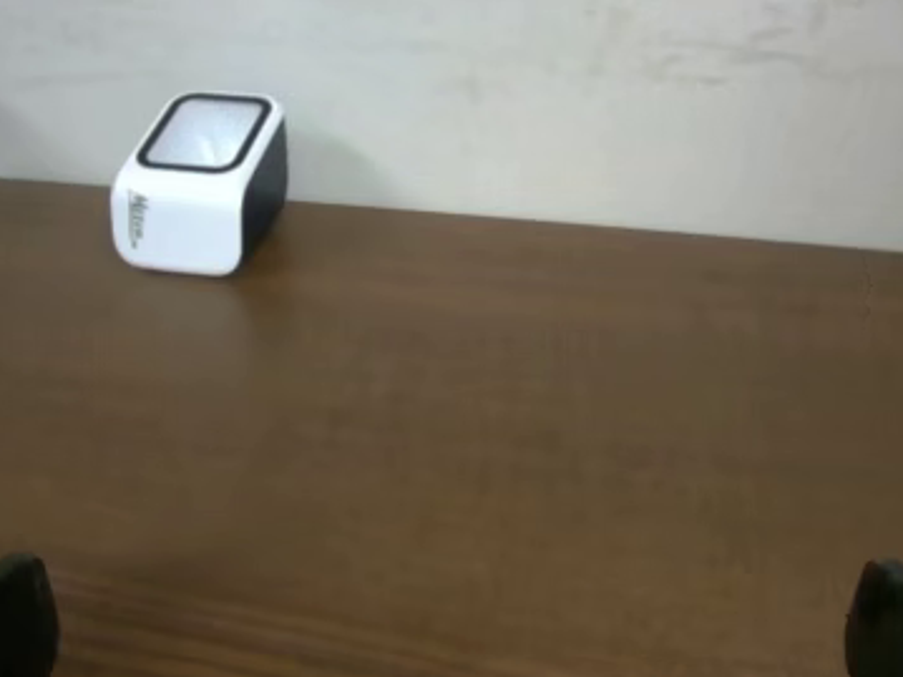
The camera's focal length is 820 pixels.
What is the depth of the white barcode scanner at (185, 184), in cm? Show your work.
Actual size ≈ 11.5 cm
Endpoints: (114, 184), (285, 184)
Size in pixels = 285 − 114 = 171 px
Distance from the camera = focal length × actual size ÷ size in pixels = 820 × 11.5 ÷ 171 = 55.1 cm
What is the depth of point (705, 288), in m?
0.538
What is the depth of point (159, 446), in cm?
38.6
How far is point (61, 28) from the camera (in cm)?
62.5
